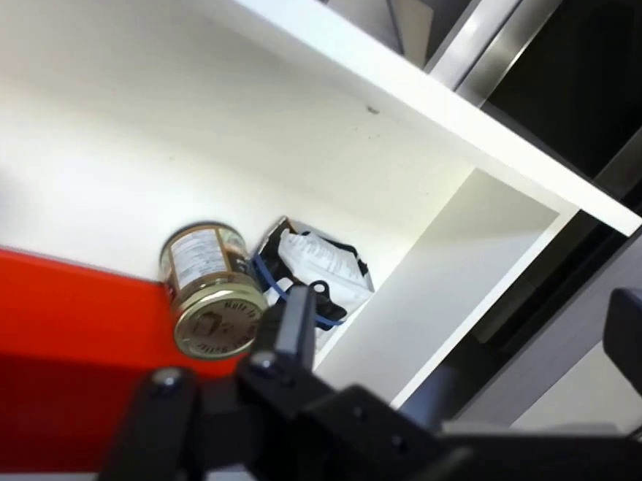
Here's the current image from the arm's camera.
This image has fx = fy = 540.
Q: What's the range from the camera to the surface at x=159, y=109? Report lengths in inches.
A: The camera is 15.1in from the surface at x=159, y=109.
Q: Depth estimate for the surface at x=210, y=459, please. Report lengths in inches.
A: Roughly 4.4in.
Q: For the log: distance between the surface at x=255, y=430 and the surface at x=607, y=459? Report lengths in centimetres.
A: ~6.7cm
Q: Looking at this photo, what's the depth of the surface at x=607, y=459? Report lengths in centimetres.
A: Somewhere near 8.7cm.
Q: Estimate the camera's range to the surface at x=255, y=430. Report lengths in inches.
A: The depth is 4.5in.
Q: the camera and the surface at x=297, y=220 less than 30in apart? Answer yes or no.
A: Yes
